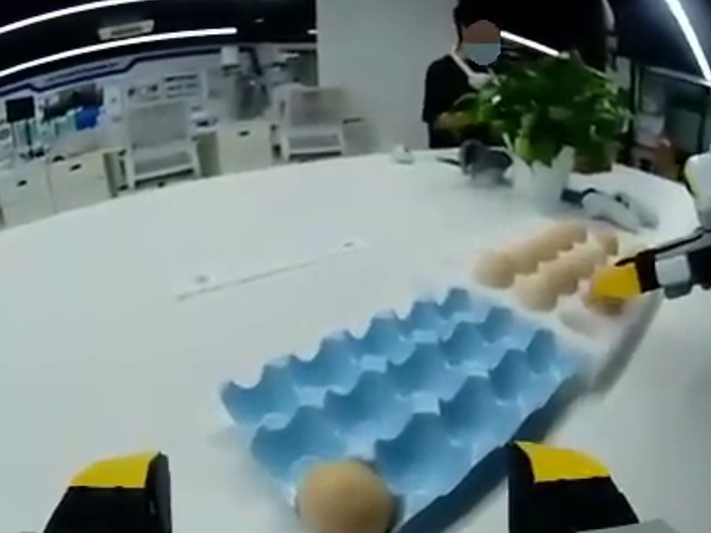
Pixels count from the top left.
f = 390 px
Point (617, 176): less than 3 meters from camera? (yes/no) Yes.
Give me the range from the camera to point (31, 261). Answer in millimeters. 491 millimeters.
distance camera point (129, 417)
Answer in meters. 0.237 meters.
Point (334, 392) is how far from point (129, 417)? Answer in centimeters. 16.0 centimeters.
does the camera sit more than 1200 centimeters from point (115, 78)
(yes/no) No.
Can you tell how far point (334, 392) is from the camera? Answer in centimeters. 23.0 centimeters.
